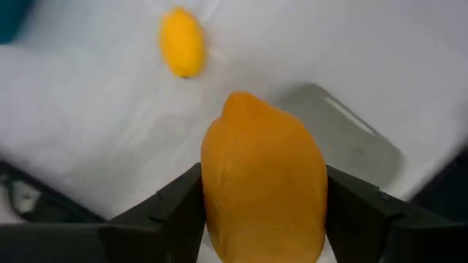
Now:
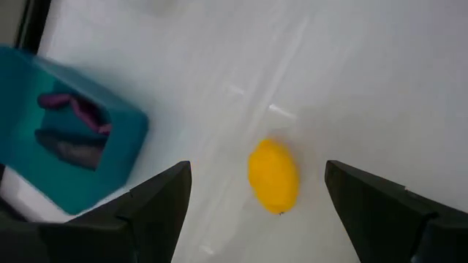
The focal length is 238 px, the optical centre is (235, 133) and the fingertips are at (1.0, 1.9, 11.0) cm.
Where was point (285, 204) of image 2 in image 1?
[190, 68]
